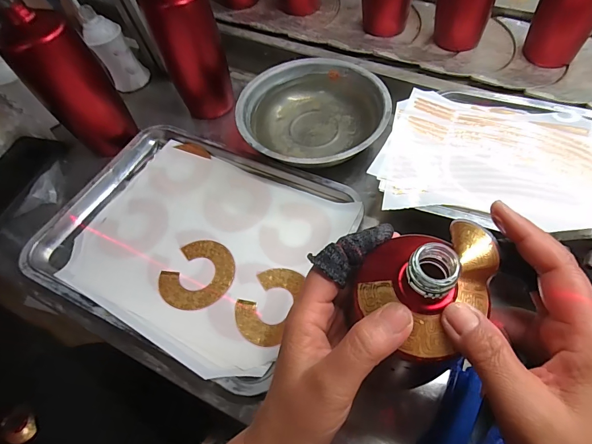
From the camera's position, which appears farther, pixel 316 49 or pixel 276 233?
pixel 316 49

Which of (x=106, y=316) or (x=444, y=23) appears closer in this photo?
(x=106, y=316)

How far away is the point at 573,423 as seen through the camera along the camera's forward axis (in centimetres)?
14.8

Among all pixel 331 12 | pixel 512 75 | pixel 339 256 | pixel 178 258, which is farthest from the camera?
pixel 331 12

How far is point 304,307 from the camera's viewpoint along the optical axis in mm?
214

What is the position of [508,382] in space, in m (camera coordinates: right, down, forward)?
(0.099, 0.075, 0.156)

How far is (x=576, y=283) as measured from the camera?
0.161 metres

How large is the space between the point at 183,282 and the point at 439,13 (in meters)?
0.530

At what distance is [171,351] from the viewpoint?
351 millimetres

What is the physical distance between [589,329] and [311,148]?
38.5cm

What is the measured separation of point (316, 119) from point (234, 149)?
0.127 meters

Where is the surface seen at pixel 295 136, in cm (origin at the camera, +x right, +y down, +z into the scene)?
(0.1, -12.1, 50.4)

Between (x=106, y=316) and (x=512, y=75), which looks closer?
(x=106, y=316)

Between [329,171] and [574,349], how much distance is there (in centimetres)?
33.8

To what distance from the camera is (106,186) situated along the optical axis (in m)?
0.497

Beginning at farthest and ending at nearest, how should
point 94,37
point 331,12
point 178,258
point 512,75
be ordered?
point 331,12 → point 94,37 → point 512,75 → point 178,258

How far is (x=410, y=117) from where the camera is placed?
0.425 m

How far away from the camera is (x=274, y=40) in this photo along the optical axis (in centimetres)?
58.6

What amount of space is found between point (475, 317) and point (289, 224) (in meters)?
0.279

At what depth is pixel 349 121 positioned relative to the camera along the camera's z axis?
1.659 ft

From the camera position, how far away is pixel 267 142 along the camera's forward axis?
49.4cm

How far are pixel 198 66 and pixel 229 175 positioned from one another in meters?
0.155

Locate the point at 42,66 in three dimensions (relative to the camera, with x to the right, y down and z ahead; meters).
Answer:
(-0.296, -0.183, 0.446)
